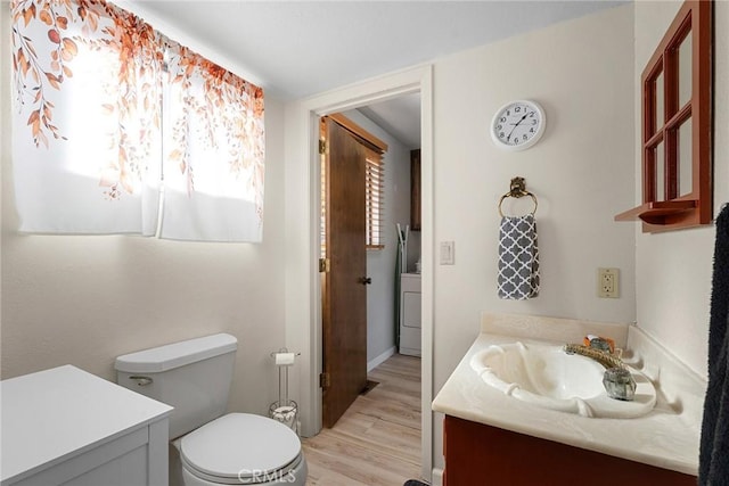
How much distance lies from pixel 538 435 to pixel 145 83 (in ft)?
5.79

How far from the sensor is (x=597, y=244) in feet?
4.44

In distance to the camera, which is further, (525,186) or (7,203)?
(525,186)

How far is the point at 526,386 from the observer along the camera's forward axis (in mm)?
1229

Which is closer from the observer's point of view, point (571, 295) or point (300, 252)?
point (571, 295)

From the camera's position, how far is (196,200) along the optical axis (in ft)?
4.96

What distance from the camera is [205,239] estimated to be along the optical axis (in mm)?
1546

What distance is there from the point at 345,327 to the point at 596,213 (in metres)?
1.68

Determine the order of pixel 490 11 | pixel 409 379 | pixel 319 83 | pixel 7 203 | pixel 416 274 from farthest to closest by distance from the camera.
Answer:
pixel 416 274 > pixel 409 379 > pixel 319 83 > pixel 490 11 > pixel 7 203

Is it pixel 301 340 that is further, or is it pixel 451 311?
pixel 301 340

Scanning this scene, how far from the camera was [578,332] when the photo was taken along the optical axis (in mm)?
1353

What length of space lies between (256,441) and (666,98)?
182 centimetres

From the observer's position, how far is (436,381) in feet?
5.44

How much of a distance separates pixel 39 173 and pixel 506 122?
1.79m

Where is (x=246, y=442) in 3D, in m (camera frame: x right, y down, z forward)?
(-0.47, 0.79, 1.28)

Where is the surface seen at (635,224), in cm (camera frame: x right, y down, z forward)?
(109, -7, 130)

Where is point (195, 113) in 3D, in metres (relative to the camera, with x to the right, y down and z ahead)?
(-0.79, -0.61, 1.52)

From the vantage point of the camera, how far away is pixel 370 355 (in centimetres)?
324

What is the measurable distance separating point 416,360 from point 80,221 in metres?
3.11

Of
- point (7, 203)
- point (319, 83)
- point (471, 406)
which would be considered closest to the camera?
point (471, 406)

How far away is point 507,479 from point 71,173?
1602mm

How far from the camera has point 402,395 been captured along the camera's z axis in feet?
8.70

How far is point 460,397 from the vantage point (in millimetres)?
875
